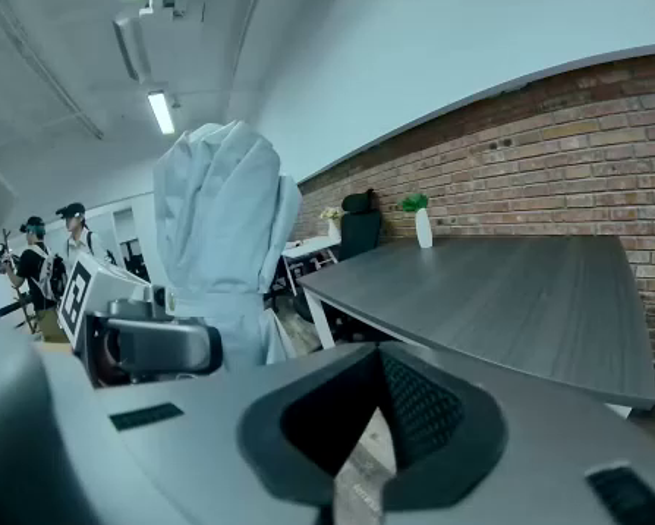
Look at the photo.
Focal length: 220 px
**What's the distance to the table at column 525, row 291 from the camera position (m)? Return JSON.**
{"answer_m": 0.42}

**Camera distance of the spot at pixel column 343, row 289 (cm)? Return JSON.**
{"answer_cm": 84}

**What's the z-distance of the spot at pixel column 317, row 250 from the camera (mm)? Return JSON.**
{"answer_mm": 1982}

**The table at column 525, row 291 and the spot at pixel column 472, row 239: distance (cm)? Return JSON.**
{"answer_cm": 60}

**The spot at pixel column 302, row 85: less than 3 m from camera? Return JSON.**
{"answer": true}

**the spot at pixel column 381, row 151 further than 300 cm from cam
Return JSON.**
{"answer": false}

